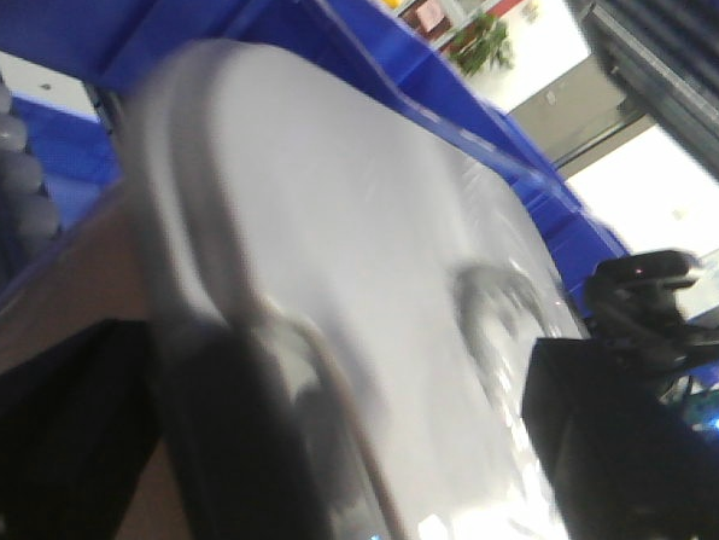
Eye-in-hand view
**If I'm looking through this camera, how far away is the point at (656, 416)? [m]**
0.087

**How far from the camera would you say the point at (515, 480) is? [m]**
0.171

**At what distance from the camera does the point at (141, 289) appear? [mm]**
115

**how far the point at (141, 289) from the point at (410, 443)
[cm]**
6.7

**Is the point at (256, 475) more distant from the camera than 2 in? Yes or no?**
Yes

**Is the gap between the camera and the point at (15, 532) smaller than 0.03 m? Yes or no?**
No

